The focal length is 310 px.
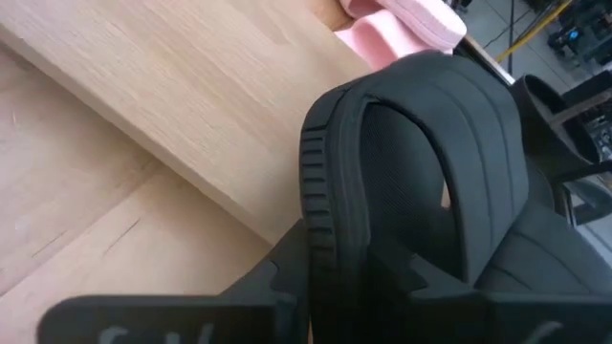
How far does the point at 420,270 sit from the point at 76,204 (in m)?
0.17

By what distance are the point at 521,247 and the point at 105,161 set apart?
0.747ft

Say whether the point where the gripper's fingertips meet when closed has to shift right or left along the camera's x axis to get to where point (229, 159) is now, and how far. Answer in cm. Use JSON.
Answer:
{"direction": "left", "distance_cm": 5.0}

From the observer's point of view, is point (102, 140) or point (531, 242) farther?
point (102, 140)

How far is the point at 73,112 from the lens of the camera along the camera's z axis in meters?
0.18

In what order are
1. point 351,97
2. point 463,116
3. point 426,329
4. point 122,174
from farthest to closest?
point 122,174
point 463,116
point 351,97
point 426,329

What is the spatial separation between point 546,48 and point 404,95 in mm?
6090

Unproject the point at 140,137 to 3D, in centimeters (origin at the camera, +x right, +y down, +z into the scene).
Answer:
(-8.0, -1.9, 15.2)

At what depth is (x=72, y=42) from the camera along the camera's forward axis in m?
0.15

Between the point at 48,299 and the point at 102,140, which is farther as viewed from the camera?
the point at 102,140

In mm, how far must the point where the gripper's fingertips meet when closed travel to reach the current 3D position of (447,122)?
58

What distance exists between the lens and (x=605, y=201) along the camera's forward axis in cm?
46.2

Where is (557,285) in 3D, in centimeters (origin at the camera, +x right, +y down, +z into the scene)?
(12.2, 5.3, 14.8)

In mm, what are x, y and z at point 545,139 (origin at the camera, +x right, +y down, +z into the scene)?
(235, -34, 300)

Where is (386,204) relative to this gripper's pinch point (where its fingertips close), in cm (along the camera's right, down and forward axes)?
(2.3, -0.7, 1.8)

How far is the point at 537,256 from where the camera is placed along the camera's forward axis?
0.15 meters

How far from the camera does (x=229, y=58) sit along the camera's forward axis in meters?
0.20

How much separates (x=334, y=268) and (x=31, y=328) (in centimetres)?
14.0

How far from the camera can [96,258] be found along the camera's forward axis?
0.506ft

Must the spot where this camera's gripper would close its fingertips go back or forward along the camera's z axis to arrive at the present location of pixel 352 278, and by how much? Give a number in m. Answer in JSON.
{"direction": "back", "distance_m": 0.029}

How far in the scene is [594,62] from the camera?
4348 mm

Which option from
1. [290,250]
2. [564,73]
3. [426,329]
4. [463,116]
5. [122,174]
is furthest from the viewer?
[564,73]

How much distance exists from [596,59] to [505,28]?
5.766ft

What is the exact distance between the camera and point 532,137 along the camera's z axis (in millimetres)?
307

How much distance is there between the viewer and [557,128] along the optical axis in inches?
13.21

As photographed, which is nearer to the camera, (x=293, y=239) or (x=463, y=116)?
(x=293, y=239)

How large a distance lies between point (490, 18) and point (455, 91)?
451.0cm
